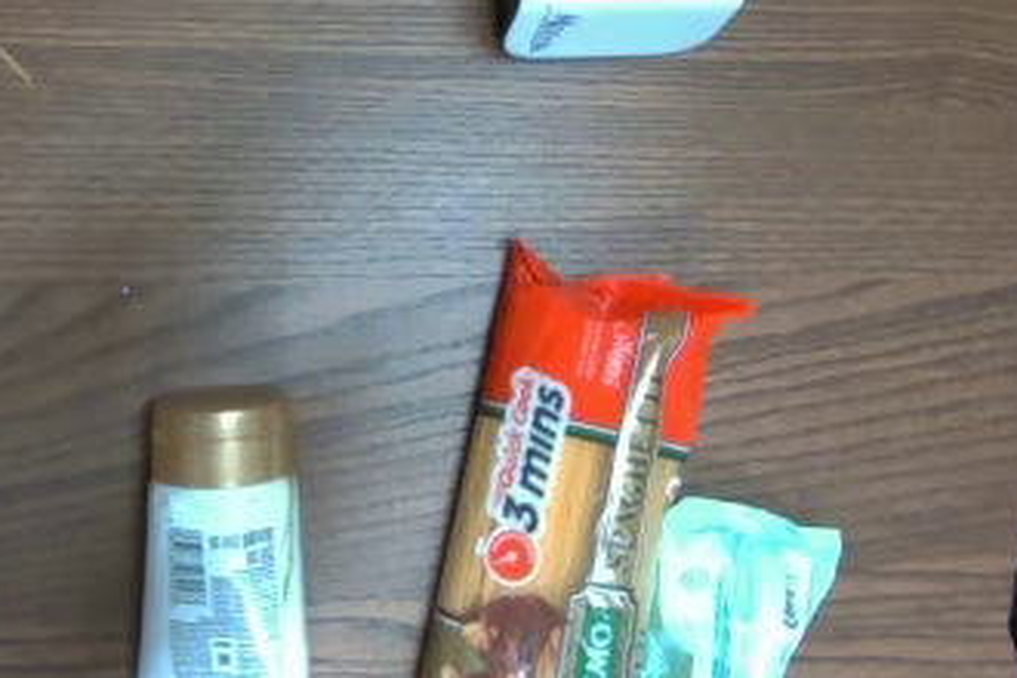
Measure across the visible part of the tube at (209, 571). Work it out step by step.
Real size ≈ 5.1 cm
Opposite edges: (146, 571), (300, 571)
Apparent size = 300 − 146 = 154 px
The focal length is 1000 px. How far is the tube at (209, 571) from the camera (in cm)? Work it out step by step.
Depth = focal length × real size / apparent size = 1000 × 5.1 / 154 = 33.1 cm
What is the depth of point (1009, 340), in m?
0.44
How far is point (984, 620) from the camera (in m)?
0.09
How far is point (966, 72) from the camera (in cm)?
45.6
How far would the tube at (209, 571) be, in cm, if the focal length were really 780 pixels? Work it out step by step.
Depth = focal length × real size / apparent size = 780 × 5.1 / 154 = 25.8 cm
